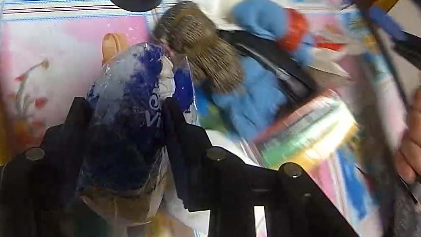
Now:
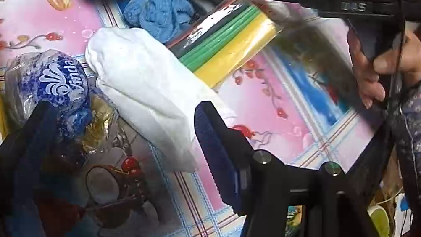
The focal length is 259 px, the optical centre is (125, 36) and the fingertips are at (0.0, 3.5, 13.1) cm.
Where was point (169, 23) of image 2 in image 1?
[263, 122]
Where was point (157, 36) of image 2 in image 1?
[248, 135]
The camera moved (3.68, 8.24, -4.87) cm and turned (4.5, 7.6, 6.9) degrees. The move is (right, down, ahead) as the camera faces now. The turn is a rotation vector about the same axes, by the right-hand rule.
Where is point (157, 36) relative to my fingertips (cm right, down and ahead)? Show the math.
In image 1: (248, 135)
Lens distortion: too large to triangulate
Estimated depth: about 21.3 cm
Right of the camera = (x - centre x) * depth / focal length = (157 - 125) * 21.3 / 259 = 2.6 cm
Down from the camera = (y - centre y) * depth / focal length = (36 - 36) * 21.3 / 259 = 0.0 cm
From the fingertips = (right, down, depth) - fingertips = (2.6, 0.0, 21.3) - (0.0, 3.5, 13.1) = (2.6, -3.5, 8.2) cm
Between the fingers? no
